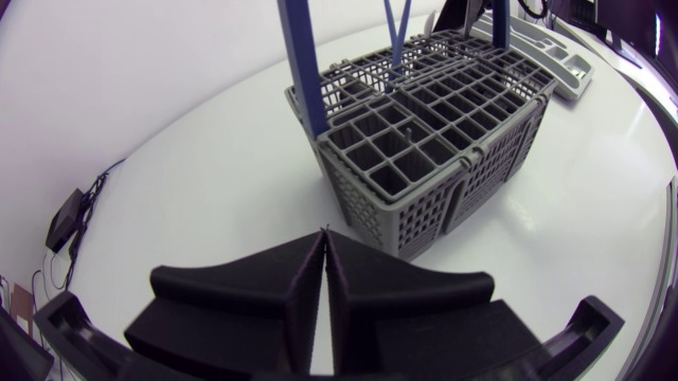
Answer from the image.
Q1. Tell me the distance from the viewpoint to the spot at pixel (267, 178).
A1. The depth at the spot at pixel (267, 178) is 30.6cm.

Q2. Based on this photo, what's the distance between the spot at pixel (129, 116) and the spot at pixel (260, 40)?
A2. Measured in 3D, the distance from the spot at pixel (129, 116) to the spot at pixel (260, 40) is 39.9cm.

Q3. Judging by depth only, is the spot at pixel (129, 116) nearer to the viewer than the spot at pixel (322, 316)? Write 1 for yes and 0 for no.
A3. 0

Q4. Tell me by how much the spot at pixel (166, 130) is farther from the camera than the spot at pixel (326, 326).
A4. Relative to the spot at pixel (326, 326), the spot at pixel (166, 130) is further back by 32.8cm.

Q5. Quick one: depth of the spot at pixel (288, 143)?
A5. The range from the camera to the spot at pixel (288, 143) is 34.2cm.

